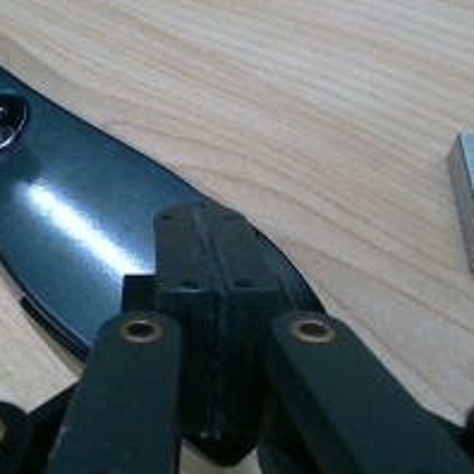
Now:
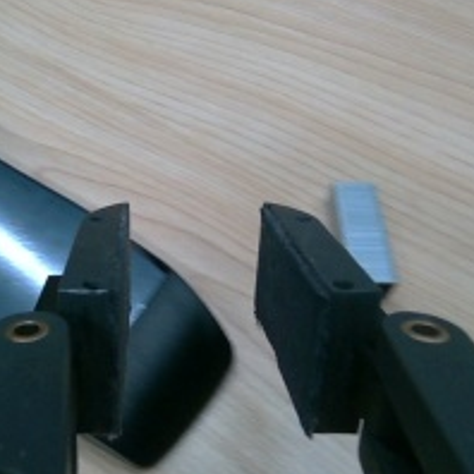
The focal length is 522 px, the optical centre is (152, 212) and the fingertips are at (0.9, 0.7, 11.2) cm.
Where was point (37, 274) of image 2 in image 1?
[103, 235]
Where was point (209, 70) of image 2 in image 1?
[300, 12]
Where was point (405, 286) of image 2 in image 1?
out of view
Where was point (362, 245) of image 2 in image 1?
out of view
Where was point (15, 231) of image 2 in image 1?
[80, 187]
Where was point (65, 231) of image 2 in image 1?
[135, 185]
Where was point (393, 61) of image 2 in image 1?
out of view
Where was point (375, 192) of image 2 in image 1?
out of view
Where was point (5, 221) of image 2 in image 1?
[70, 177]
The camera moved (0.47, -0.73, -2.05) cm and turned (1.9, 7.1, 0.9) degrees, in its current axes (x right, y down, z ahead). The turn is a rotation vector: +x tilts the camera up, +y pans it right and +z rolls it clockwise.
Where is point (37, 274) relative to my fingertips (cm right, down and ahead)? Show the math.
Same point in image 1: (103, 235)
Lens distortion: small
Corrected for the turn = (103, 235) rotated by (-1.9, -7.1, -0.9) degrees = (37, 254)
Disparity in y = 254 - 274 = -20 px
Pixels from centre = 254 - 212 = 42 px
Depth = (focal length · move down - pixels from centre · move ahead) / disparity = (522 · (-0.73) - 42 · (-2.05)) / (-20) = (-381.06 - (-86.1)) / (-20) = -294.96 / (-20) = 14.7 cm
Right of the camera = (x - centre x) · depth / focal length = (37 - 152) · 14.7 / 522 = -3.2 cm
Down from the camera = (y - centre y) · depth / focal length = (274 - 212) · 14.7 / 522 = 1.7 cm
From the fingertips = (right, down, depth) - fingertips = (-3.2, 1.7, 14.7) - (0.9, 0.7, 11.2) = (-4.1, 1.0, 3.5) cm
Is that point where the fingertips would close? no
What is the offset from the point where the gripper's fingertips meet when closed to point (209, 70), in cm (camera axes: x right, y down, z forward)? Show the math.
Same point in image 1: (300, 12)
Lens distortion: small
Corrected for the turn = (300, 12) rotated by (-1.9, -7.1, -0.9) degrees = (228, 35)
Disparity in y = 35 - 70 = -35 px
Pixels from centre = 35 - 212 = -177 px
Depth = (focal length · move down - pixels from centre · move ahead) / disparity = (522 · (-0.73) - (-177) · (-2.05)) / (-35) = (-381.06 - 362.85) / (-35) = -743.91 / (-35) = 21.3 cm
Right of the camera = (x - centre x) · depth / focal length = (209 - 152) · 21.3 / 522 = 2.3 cm
Down from the camera = (y - centre y) · depth / focal length = (70 - 212) · 21.3 / 522 = -5.8 cm
From the fingertips = (right, down, depth) - fingertips = (2.3, -5.8, 21.3) - (0.9, 0.7, 11.2) = (1.4, -6.5, 10.1) cm
Is that point where the fingertips would close? no
